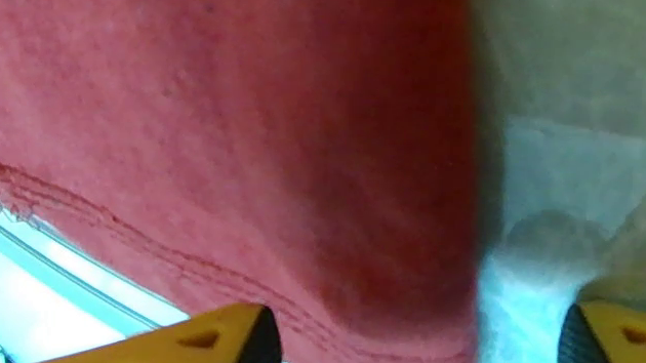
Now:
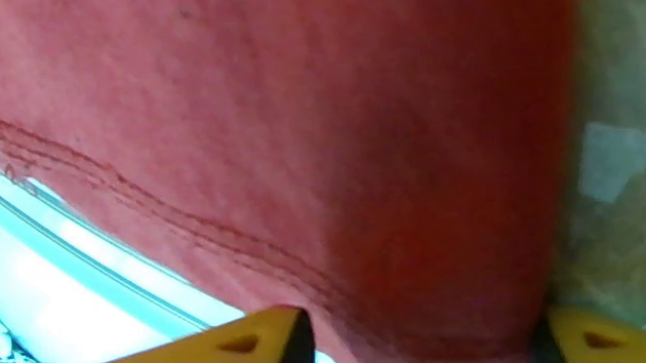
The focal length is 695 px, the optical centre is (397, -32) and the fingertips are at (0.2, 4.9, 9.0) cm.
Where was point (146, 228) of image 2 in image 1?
[138, 261]
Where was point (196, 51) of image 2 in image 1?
[177, 121]
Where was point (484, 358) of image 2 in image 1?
out of view
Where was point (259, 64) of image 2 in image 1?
[229, 134]
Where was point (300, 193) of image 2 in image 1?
[267, 236]
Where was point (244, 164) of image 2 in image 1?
[220, 212]
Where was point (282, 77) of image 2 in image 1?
[247, 146]
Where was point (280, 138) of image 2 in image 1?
[248, 193]
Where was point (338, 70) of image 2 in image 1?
[289, 146]
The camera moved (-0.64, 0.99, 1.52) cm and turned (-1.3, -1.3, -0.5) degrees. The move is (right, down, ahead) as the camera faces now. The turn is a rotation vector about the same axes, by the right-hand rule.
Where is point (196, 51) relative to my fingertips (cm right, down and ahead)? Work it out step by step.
In image 1: (177, 121)
Lens distortion: too large to triangulate
Estimated depth ≈ 8.3 cm
Right of the camera = (x - centre x) × depth / focal length = (196 - 397) × 8.3 / 695 = -2.4 cm
Down from the camera = (y - centre y) × depth / focal length = (51 - (-32)) × 8.3 / 695 = 1.0 cm
From the fingertips = (right, down, depth) - fingertips = (-2.4, 1.0, 8.3) - (0.2, 4.9, 9.0) = (-2.6, -3.9, -0.7) cm
Would closing now pinch that exact spot? no
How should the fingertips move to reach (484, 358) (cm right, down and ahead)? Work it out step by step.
In image 1: out of view, so can't triangulate
Estimated depth ≈ 8.8 cm
Right of the camera ≈ 1.3 cm
Down from the camera ≈ 5.7 cm
From the fingertips = (right, down, depth) - fingertips = (1.3, 5.7, 8.8) - (0.2, 4.9, 9.0) = (1.1, 0.8, -0.2) cm
Would closing now pinch that exact spot? yes
